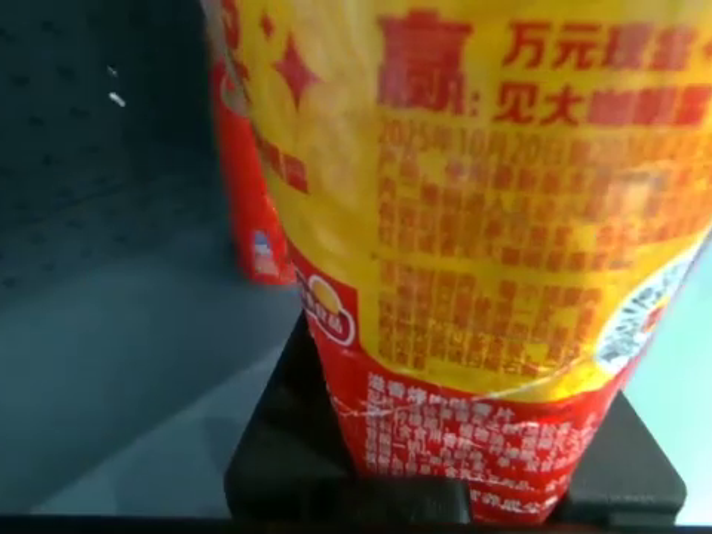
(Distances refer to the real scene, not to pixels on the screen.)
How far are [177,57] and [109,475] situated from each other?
0.833 feet

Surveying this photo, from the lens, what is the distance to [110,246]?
0.36 metres

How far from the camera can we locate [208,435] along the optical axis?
272mm

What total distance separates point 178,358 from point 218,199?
14.9cm

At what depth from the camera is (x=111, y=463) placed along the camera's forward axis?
255 millimetres

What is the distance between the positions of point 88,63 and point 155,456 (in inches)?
8.81

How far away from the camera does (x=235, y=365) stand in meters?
0.31

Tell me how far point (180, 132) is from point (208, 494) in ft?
0.79

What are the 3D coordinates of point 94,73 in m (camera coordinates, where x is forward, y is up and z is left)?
(0.299, 0.114, 0.152)

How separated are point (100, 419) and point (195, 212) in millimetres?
177

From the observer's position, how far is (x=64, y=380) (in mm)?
291

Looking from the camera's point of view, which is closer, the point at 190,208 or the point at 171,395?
the point at 171,395

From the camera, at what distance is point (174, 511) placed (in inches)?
9.51

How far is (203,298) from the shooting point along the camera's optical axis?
352mm

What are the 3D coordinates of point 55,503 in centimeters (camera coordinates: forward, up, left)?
(23.9, -11.2, 14.1)

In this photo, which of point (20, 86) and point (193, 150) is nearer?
point (20, 86)

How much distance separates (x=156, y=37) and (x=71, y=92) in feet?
0.20

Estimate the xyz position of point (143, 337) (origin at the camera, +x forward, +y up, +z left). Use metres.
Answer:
(0.321, -0.045, 0.133)

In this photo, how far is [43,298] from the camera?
335 millimetres

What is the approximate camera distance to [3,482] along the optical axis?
0.24 meters

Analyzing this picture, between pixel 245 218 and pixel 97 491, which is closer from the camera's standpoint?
pixel 97 491
